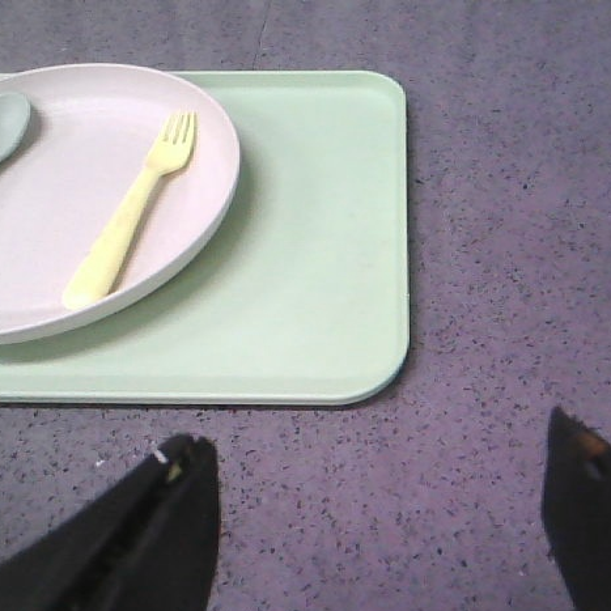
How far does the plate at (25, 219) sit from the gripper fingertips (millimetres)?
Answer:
The Euclidean distance from the gripper fingertips to the plate at (25, 219) is 335 mm.
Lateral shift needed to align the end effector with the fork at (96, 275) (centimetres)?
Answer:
To line the gripper up with the fork at (96, 275), it needs to move 14.4 cm to the left.
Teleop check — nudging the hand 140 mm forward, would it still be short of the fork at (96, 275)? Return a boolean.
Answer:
True
